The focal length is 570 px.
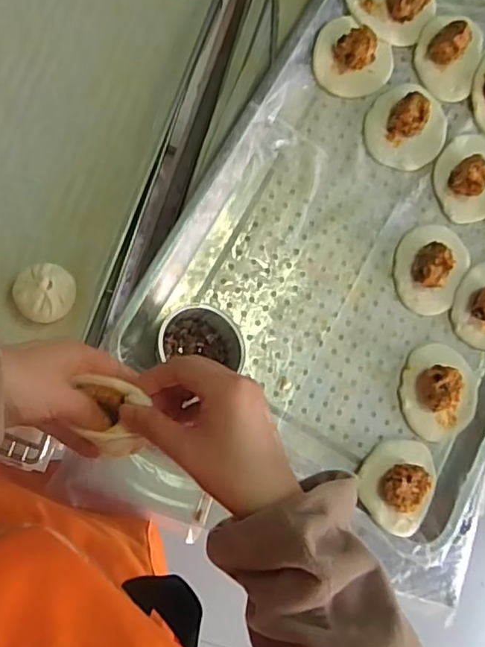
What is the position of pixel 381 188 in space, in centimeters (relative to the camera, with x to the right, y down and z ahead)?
(14.0, -14.0, 62.9)

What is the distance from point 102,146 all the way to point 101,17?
0.139 m

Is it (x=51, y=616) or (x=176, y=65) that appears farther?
(x=176, y=65)

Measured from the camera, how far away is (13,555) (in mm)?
246

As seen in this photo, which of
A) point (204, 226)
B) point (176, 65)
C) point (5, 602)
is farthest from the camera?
point (176, 65)

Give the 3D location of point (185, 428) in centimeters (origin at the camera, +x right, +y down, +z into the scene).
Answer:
(-3.9, 6.7, 35.8)

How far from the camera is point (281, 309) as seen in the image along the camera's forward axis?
0.582m

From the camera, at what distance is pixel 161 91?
60.4 cm

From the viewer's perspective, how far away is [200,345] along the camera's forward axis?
540 millimetres

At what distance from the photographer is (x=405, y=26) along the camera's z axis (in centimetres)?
64.5

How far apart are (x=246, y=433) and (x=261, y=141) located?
0.343 m

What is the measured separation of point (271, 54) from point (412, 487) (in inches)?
18.07

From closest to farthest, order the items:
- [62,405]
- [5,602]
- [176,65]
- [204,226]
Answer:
[5,602], [62,405], [204,226], [176,65]

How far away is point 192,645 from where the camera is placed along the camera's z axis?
405 millimetres

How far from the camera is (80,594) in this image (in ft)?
0.797

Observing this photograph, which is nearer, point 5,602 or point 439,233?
point 5,602

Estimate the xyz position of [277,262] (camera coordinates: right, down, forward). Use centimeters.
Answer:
(3.0, -6.0, 58.4)

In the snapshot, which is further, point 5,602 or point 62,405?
point 62,405

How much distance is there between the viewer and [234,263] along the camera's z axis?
0.569 metres

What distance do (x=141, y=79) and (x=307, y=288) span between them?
28.0cm

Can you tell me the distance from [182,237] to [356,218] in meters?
0.191

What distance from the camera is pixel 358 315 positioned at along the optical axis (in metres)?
0.607

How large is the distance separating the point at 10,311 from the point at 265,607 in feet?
1.158
